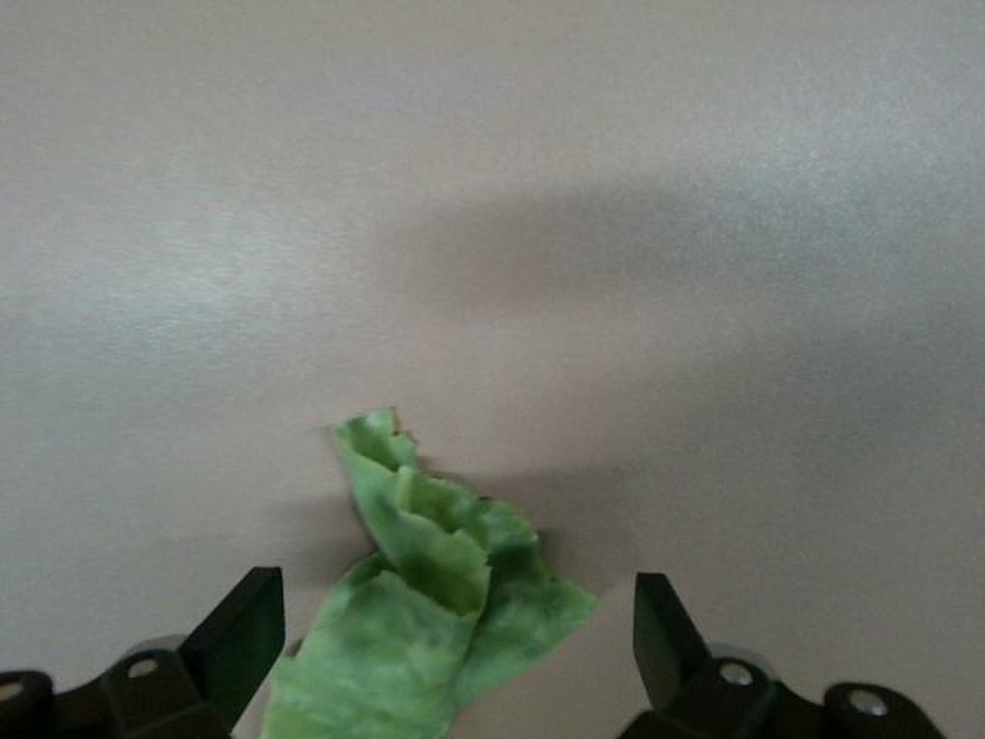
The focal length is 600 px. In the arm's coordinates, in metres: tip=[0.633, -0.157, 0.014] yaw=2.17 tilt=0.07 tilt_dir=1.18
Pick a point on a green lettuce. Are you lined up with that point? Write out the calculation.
Green lettuce: pixel (431, 616)
Where the gripper would land: (459, 601)
Gap right in the image ≈ -0.008 m
Gap up in the image ≈ -0.002 m
Image right, in the arm's axes = (cos(yaw), sin(yaw)) = (cos(2.17), sin(2.17)) = (-0.564, 0.826)
Image up, in the arm's axes = (-sin(yaw), cos(yaw)) = (-0.826, -0.564)
Move = gap right × image right + gap up × image up = -0.008 × (-0.564, 0.826) + (-0.002) × (-0.826, -0.564) = (0.006, -0.005) m
Target = tip + move = (0.633, -0.157) + (0.006, -0.005) = (0.639, -0.162) m
Length of the move = √(0.006² + (-0.005)²) = 0.008 m
Lined up (within 0.02 m)? 0.008 < 0.02, so yes
